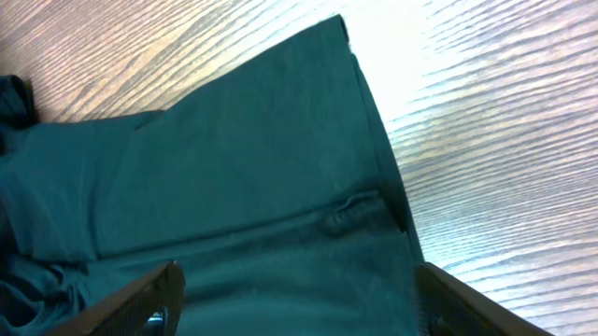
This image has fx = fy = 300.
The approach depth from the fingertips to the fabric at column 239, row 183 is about 0.196m.
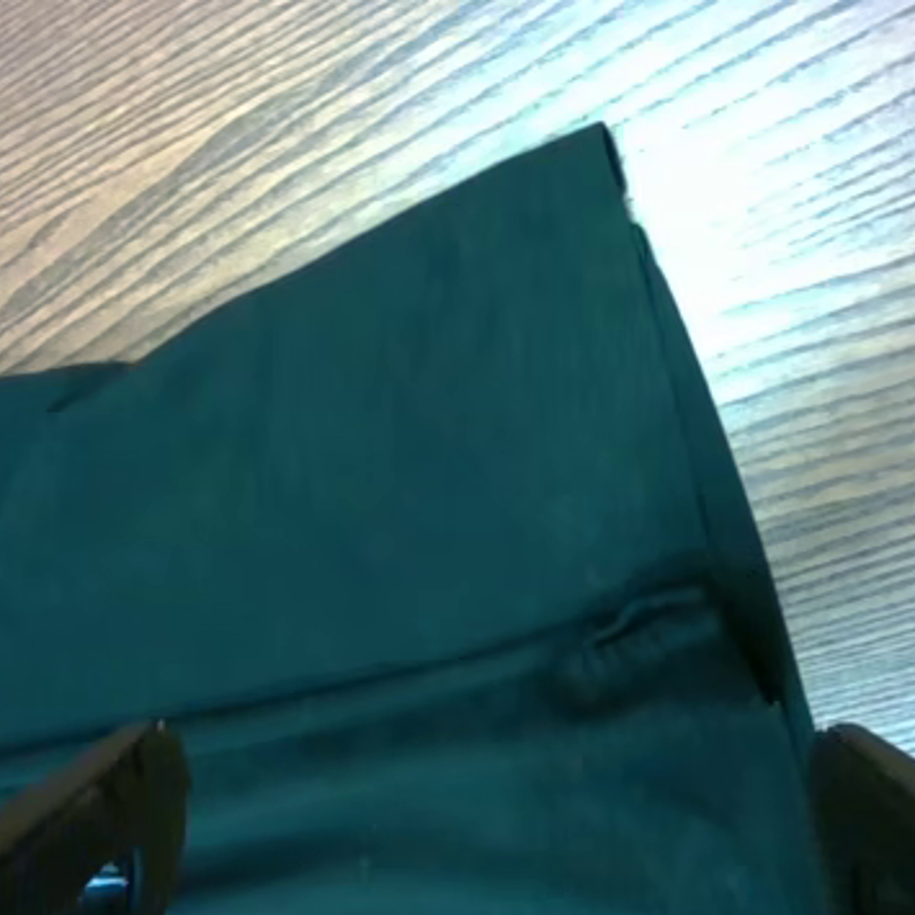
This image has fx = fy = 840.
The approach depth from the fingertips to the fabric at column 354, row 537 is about 0.190m.
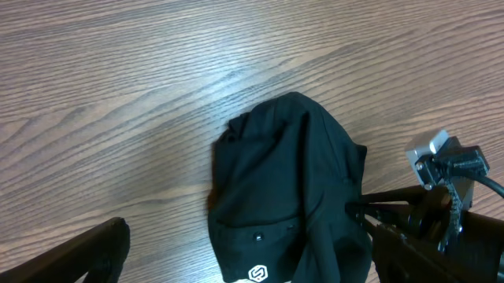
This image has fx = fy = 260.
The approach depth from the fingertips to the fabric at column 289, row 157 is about 0.169m.
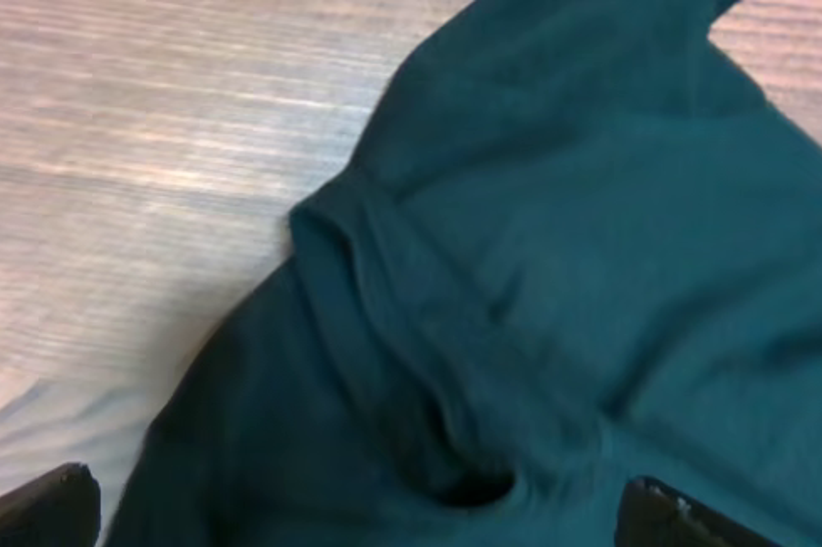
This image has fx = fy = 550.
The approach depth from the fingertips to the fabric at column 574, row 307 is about 0.153m.
